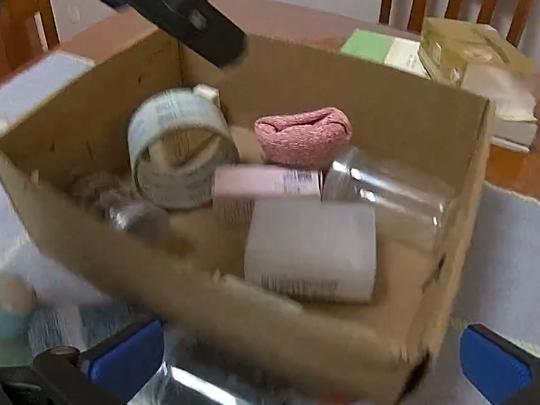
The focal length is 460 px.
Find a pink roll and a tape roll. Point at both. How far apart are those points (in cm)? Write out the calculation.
Pink roll: pixel (303, 135), depth ~ 32.7 cm
Tape roll: pixel (178, 147), depth ~ 35.3 cm
Offset across the image ~ 10.1 cm
Depth offset = 35.3 - 32.7 = 2.6 cm
Total distance = sqrt(offset across the image**2 + depth offset**2) = sqrt(10.1**2 + 2.6**2) = 10.4 cm
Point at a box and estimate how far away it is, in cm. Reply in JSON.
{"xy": [330, 339], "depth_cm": 18.6}
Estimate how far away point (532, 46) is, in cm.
106.0
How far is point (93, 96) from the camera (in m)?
0.327
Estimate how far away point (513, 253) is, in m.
0.354
